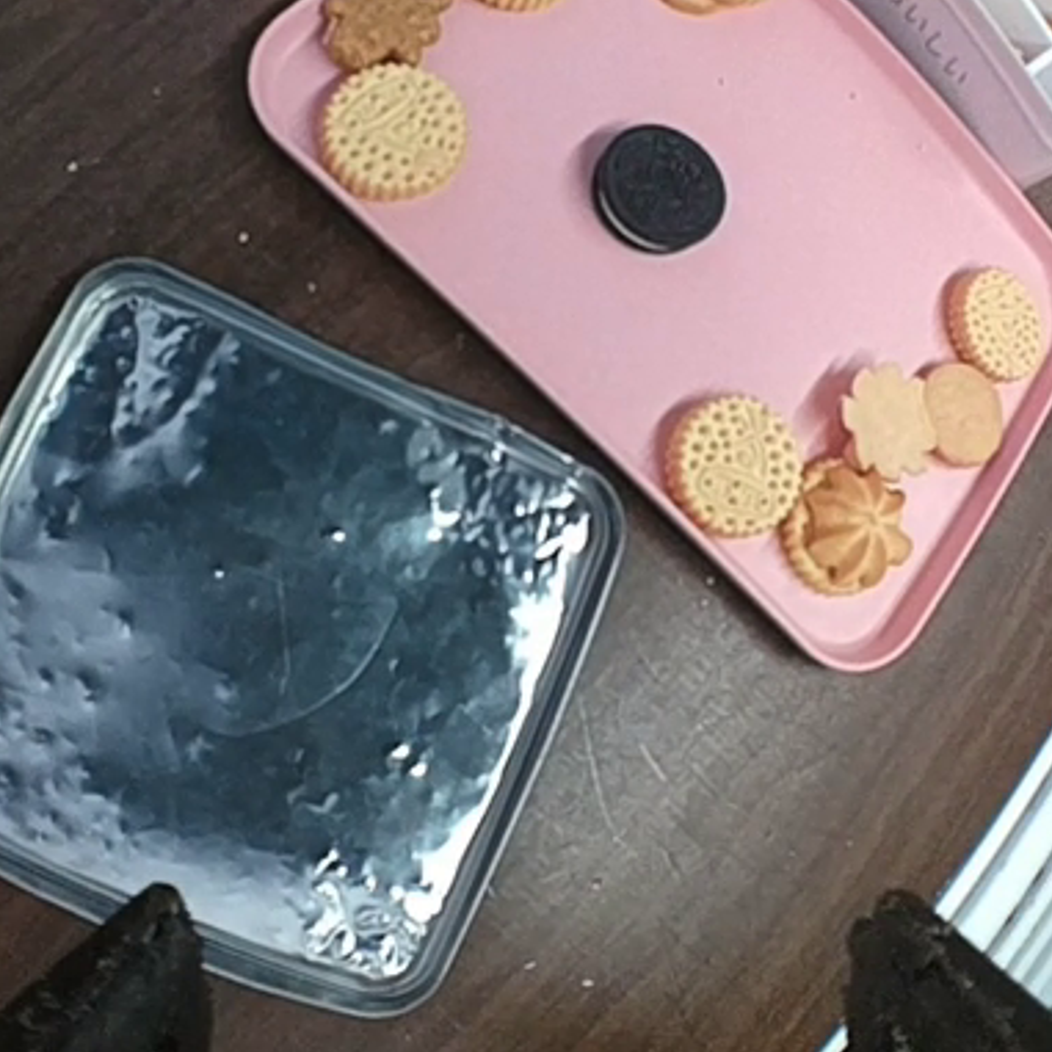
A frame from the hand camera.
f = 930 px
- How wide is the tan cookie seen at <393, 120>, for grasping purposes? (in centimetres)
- 4.6 centimeters
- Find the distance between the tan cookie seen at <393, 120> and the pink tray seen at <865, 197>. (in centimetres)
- 18.5 centimeters
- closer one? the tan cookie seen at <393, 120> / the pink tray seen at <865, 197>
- the tan cookie
